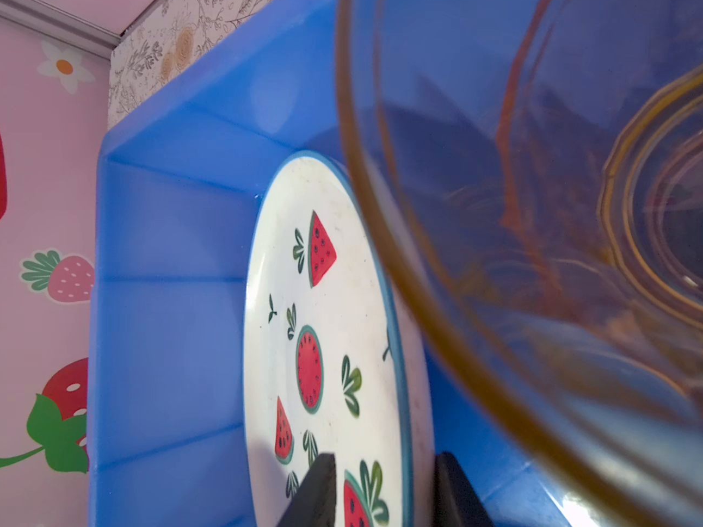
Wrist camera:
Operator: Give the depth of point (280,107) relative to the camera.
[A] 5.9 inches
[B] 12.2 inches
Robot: A
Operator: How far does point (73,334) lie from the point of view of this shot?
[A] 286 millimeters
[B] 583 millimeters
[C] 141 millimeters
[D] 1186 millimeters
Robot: B
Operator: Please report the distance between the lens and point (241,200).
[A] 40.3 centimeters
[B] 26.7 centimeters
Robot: B
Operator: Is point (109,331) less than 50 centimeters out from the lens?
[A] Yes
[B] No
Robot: A
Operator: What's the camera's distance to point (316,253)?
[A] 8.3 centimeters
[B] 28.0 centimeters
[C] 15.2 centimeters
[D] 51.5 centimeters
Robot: C
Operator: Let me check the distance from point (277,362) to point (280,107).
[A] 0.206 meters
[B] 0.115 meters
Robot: B
